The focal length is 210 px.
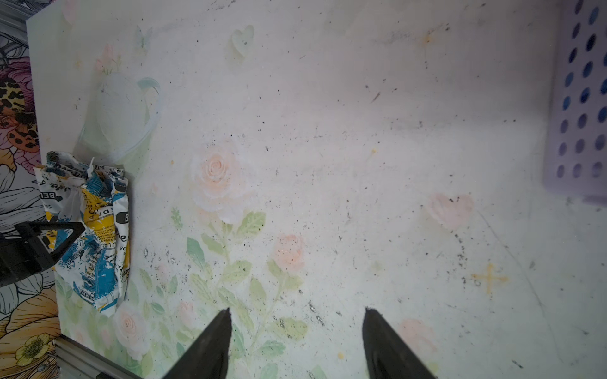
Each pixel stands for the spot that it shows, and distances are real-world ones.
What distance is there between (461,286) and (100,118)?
1.976 ft

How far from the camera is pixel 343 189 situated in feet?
0.77

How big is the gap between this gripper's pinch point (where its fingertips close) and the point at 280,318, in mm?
211

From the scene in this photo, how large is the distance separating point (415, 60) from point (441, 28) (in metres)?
0.03

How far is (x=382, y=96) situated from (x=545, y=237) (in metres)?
0.18

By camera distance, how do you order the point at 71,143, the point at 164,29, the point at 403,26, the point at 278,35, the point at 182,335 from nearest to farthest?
the point at 403,26
the point at 278,35
the point at 164,29
the point at 182,335
the point at 71,143

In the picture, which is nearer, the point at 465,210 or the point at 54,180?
the point at 465,210

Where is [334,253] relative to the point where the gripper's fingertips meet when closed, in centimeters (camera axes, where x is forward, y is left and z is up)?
(15.1, -4.3, -0.8)

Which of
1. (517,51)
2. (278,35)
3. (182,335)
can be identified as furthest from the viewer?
(182,335)

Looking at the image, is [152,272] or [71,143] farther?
[71,143]

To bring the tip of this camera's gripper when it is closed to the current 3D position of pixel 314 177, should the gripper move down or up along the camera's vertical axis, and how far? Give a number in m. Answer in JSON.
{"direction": "up", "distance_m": 0.074}

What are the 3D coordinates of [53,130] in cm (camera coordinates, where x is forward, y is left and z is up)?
(46.7, 53.7, 14.5)

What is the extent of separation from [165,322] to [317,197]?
0.35 metres

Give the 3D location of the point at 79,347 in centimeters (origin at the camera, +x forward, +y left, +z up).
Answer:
(51.6, 53.5, -33.6)

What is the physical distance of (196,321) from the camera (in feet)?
1.13

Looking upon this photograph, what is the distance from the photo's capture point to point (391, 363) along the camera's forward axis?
65 millimetres

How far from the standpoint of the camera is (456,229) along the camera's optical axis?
19.8cm

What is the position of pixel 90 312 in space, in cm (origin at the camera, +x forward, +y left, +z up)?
(47.5, 46.7, -23.4)

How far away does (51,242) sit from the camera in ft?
1.27

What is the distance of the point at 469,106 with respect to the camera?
0.19 m

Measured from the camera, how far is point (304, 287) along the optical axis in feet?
0.86

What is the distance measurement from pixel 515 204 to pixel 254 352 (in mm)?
340

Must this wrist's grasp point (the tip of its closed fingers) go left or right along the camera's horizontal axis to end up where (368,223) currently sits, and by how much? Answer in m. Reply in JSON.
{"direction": "right", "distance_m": 0.076}

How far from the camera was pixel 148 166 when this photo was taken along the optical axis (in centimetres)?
35.7

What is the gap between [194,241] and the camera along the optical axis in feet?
1.08

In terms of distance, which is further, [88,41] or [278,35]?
[88,41]

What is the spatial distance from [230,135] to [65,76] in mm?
433
